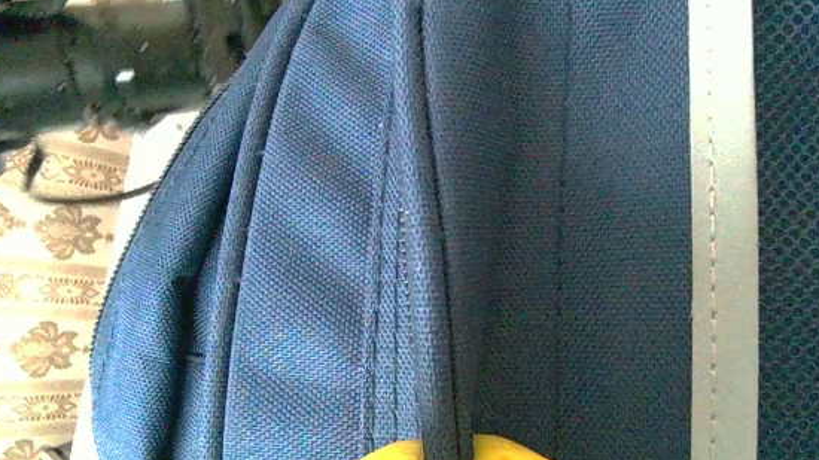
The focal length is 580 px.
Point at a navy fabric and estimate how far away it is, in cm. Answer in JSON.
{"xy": [417, 231], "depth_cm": 8.4}
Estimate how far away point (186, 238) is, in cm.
11.8
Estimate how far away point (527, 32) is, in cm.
10.5
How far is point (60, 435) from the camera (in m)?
0.699
